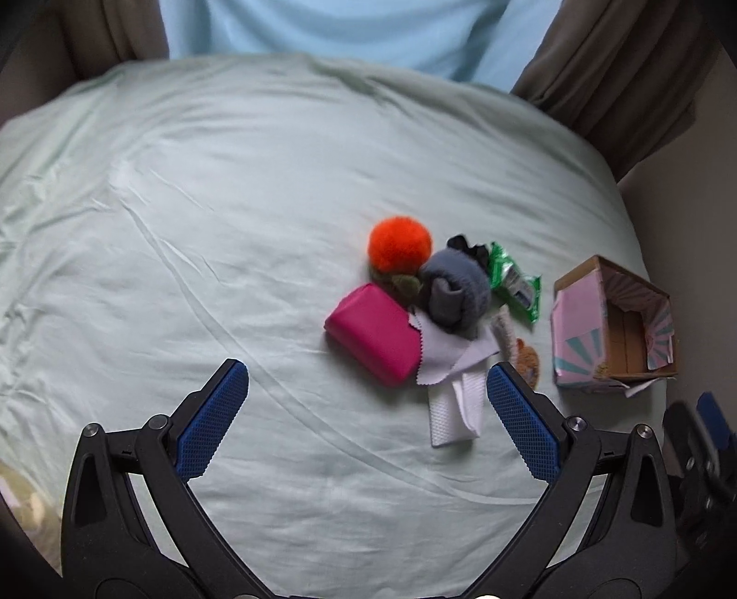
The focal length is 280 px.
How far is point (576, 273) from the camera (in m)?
0.338
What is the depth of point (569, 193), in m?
0.496
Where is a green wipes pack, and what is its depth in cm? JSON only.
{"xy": [512, 285], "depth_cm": 33.6}
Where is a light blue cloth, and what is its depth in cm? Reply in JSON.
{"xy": [469, 49], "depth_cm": 63.5}
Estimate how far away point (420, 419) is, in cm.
28.4
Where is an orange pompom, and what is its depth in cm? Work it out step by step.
Pixel: (400, 244)
Edges: (368, 243), (432, 247)
Size in the image = sqrt((432 - 368)^2 + (247 - 243)^2) = 64 px
Real size ≈ 7.0 cm
Distance = focal length * real size / size in the image = 280 * 7.0 / 64 = 30.6 cm
